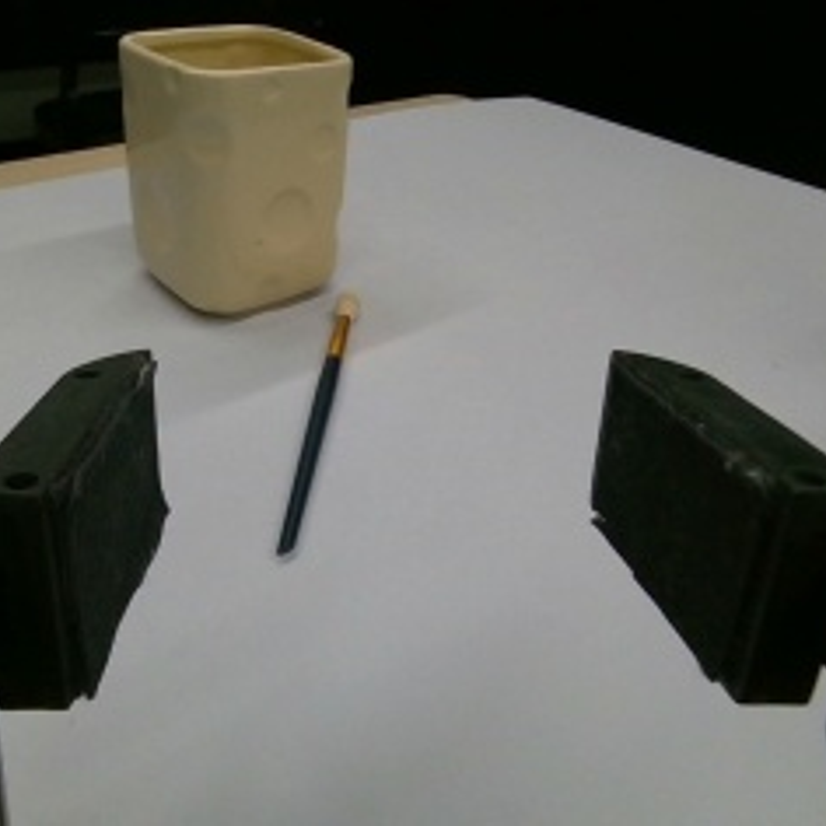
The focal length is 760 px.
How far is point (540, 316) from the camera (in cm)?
37.6
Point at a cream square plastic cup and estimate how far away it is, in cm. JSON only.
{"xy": [232, 89], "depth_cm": 28.6}
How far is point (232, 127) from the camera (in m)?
0.29
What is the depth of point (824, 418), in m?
0.32
